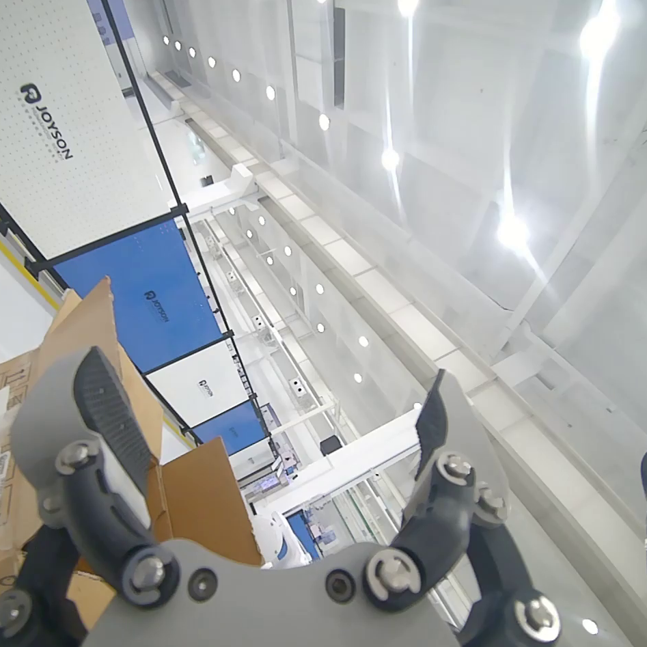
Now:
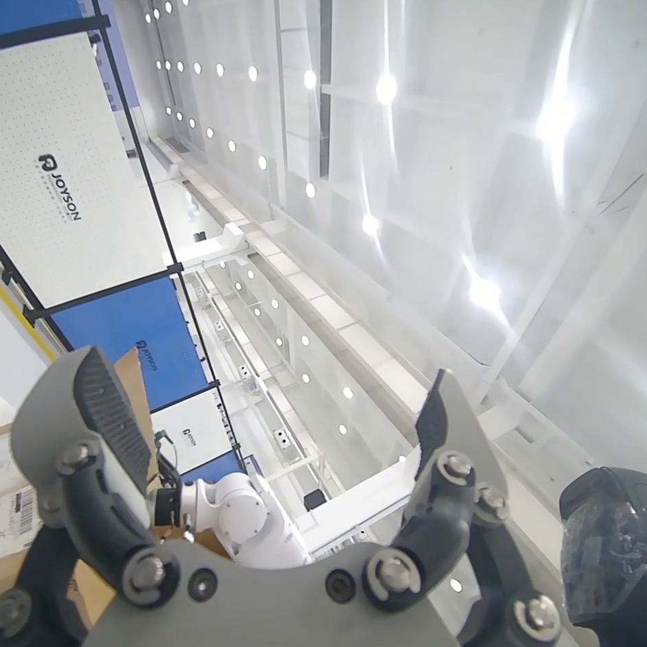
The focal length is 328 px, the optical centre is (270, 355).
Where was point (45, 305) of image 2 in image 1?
[47, 256]
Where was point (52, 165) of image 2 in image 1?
[35, 96]
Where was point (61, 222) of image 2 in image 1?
[51, 162]
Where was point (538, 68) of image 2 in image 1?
out of view
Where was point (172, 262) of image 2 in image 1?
[176, 203]
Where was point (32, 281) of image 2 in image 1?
[30, 230]
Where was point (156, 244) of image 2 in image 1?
[156, 184]
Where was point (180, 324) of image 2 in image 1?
[190, 275]
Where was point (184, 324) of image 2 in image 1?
[195, 276]
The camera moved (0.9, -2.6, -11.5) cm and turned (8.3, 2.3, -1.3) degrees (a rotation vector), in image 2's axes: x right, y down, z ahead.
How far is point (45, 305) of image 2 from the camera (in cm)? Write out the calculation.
Match in image 1: (47, 256)
Lens distortion: too large to triangulate
Depth by eye ≈ 237.6 cm
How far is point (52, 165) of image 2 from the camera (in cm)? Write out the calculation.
Match in image 1: (35, 96)
Lens distortion: too large to triangulate
Depth by eye ≈ 189.3 cm
